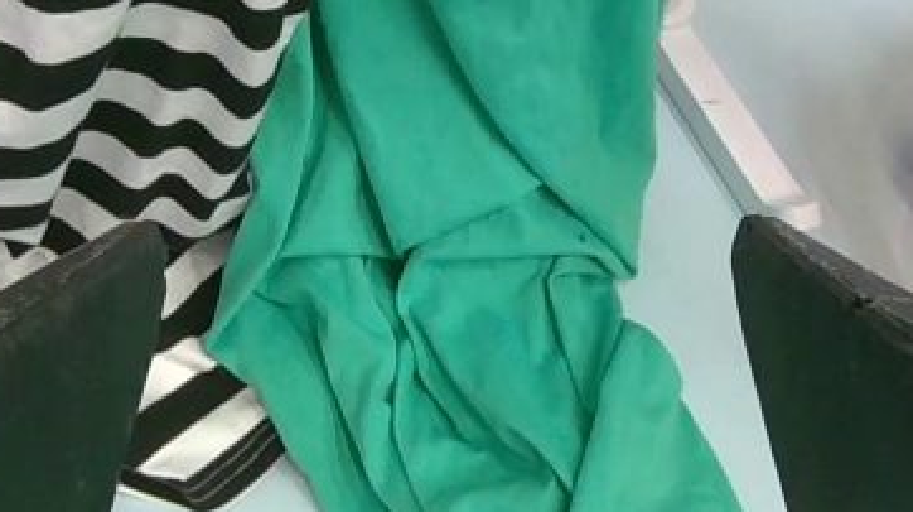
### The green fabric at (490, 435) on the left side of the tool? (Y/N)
N

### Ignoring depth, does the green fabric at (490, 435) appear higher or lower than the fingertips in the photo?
lower

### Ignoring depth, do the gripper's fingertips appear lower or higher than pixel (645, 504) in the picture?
higher

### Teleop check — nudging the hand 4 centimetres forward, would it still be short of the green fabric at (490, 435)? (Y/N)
Y

